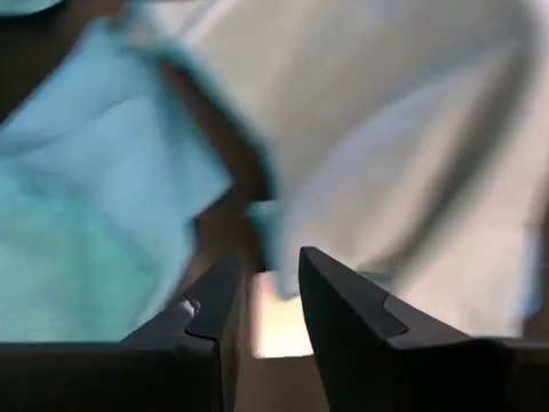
1. What's the depth of the spot at pixel (422, 243) in this frame?
Roughly 181 mm
2. What's the depth of the spot at pixel (534, 286) in this frame?
Roughly 247 mm
3. What's the depth of the spot at pixel (53, 141) in this frame?
Roughly 230 mm
4. What's the depth of the spot at pixel (336, 65) in this frame?
Roughly 216 mm
5. What's the depth of the spot at pixel (296, 358) in this frame?
Roughly 245 mm
6. What's the depth of the spot at pixel (447, 72) in this frame?
Roughly 164 mm
7. Distance of the spot at pixel (296, 358) relative to the spot at pixel (534, 286)?
Roughly 156 mm
8. Measure how far the spot at pixel (359, 129) and the spot at pixel (422, 243) are from each other.
Roughly 61 mm
